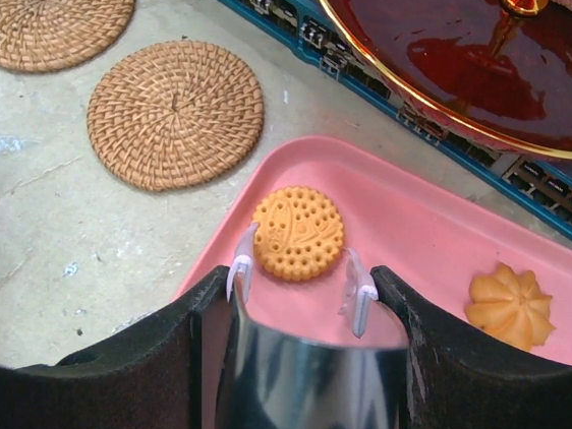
<question>With columns numbered from the right edge, is the column shift that would bring the orange pastry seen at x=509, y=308 to the centre negative or positive?</question>
<answer>positive</answer>
<question>Turning the photo 90 degrees so its left edge becomes the bottom, would the orange pastry be above or below the gripper?</question>
<answer>above</answer>
